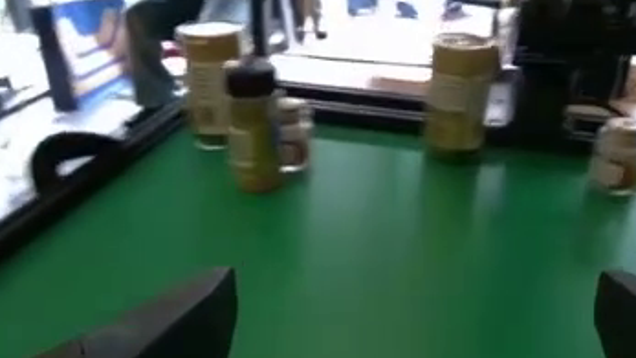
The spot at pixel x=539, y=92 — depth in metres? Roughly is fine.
about 0.55 metres

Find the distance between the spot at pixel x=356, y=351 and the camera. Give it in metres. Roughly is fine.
about 0.34 metres

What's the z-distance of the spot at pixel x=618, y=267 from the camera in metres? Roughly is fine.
about 0.40 metres

